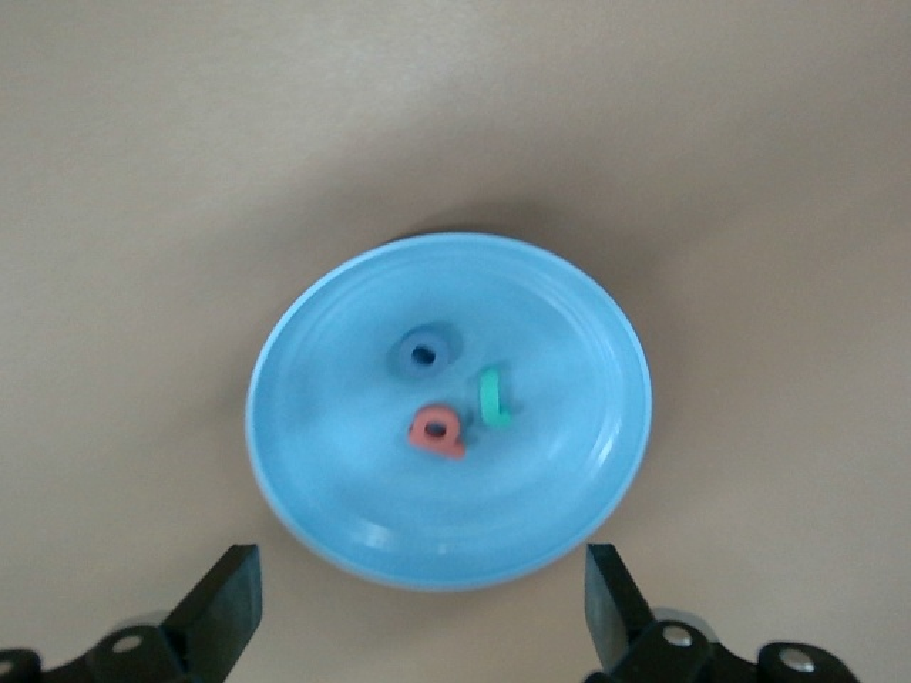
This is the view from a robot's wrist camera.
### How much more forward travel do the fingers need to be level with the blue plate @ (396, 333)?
109 millimeters along the approach axis.

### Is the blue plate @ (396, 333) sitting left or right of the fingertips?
Going by the photo, left.

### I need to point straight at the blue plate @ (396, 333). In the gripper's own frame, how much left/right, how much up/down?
Shift 21 millimeters to the left and 60 millimeters up.

